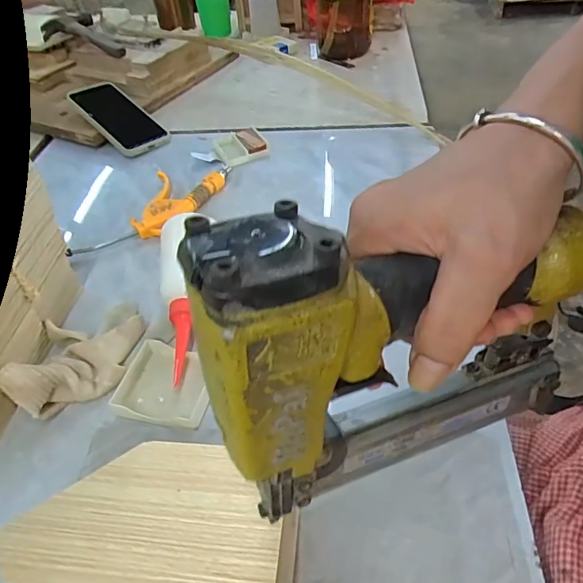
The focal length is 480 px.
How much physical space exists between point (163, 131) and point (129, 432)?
0.507m

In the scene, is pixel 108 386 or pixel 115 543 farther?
pixel 108 386

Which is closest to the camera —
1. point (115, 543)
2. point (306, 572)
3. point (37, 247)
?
point (115, 543)

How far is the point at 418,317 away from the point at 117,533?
0.193m

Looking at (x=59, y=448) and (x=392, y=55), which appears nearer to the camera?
(x=59, y=448)

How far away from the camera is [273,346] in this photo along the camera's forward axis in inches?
5.76

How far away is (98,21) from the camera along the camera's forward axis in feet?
2.914

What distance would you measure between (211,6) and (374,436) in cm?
106.4

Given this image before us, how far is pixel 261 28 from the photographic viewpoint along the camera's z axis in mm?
967

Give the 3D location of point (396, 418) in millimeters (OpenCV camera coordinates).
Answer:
(51, 61, 232)

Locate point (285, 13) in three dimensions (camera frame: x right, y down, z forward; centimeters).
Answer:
(-1.2, -58.2, 101.0)

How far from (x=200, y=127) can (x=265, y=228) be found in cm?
66.2

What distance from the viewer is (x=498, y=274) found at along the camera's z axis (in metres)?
0.163

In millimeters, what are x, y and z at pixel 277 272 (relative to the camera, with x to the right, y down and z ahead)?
(-4, -5, 139)

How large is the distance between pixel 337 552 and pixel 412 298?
210 mm

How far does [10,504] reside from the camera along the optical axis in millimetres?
354

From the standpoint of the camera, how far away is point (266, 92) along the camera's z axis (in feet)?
2.723

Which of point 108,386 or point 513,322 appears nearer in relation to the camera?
point 513,322

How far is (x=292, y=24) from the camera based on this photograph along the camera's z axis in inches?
40.28

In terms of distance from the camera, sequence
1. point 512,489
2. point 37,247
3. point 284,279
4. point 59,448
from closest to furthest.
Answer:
point 284,279
point 512,489
point 59,448
point 37,247

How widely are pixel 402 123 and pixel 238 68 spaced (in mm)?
364

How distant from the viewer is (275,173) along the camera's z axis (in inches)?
25.50

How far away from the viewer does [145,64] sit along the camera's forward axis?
2.592ft
